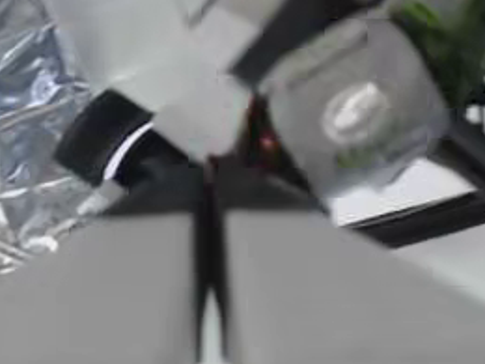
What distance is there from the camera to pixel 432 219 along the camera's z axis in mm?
921

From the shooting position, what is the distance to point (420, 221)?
924mm

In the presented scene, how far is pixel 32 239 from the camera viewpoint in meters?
1.063

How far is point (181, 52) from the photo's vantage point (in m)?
0.989

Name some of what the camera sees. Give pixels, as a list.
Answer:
- candy (355,113)

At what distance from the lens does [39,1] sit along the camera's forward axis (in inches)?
39.39

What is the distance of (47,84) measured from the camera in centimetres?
101.9

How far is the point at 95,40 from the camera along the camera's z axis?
0.996 meters
